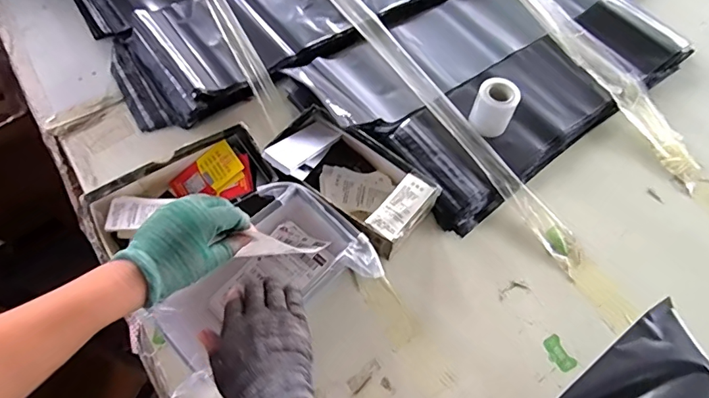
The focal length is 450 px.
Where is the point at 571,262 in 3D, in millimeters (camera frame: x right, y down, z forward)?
(275, 81, 575)

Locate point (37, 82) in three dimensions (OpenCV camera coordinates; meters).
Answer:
(-0.477, -0.176, 0.686)

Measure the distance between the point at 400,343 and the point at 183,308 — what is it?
25.1cm

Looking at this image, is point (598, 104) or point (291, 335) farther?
point (598, 104)

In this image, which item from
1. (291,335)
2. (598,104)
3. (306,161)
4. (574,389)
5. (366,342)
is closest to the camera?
(291,335)

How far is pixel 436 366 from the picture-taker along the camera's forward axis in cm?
51.6

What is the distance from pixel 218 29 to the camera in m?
0.729

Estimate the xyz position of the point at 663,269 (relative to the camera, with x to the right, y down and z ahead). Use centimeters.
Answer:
(38.2, 8.8, 56.1)

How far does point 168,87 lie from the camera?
2.166ft

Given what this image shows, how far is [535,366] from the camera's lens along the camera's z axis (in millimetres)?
519

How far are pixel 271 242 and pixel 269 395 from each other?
17.2 cm

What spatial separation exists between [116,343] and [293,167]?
0.485 metres

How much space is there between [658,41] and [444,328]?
0.565 metres

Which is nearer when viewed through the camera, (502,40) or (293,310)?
(293,310)

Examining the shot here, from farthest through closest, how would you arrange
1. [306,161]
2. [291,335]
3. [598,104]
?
[598,104] > [306,161] > [291,335]

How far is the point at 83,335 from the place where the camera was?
0.372m

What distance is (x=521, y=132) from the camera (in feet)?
2.101

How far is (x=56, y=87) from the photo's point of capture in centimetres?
67.7

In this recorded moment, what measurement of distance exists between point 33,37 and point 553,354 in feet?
2.912

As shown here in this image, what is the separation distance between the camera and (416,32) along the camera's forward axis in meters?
0.739

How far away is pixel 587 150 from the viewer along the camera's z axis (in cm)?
64.8

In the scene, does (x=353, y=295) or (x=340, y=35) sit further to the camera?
(x=340, y=35)

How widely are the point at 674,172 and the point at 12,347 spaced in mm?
770
